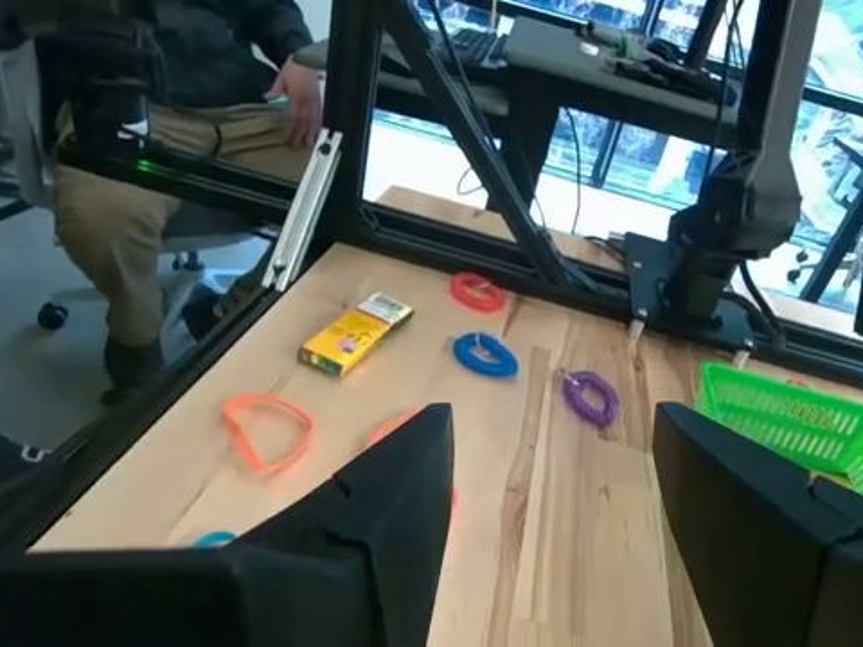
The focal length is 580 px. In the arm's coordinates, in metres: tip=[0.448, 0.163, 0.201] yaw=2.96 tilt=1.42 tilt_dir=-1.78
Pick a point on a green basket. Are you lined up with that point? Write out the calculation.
Green basket: at (835, 434)
Where the gripper would land if it went straight down: below the image
Gap right in the image ≈ 0.285 m
Gap up in the image ≈ 0.267 m
Image right, in the arm's axes = (cos(yaw), sin(yaw)) = (cos(2.96), sin(2.96)) = (-0.984, 0.181)
Image up, in the arm's axes = (-sin(yaw), cos(yaw)) = (-0.181, -0.984)
Move = gap right · image right + gap up · image up = 0.285 · (-0.984, 0.181) + 0.267 · (-0.181, -0.984) = (-0.329, -0.211) m
Goal = tip + move = (0.448, 0.163) + (-0.329, -0.211) = (0.119, -0.048) m
Length of the move = √((-0.329)² + (-0.211)²) = 0.391 m
Lined up (within 0.02 m)? 0.391 ≥ 0.02, so no
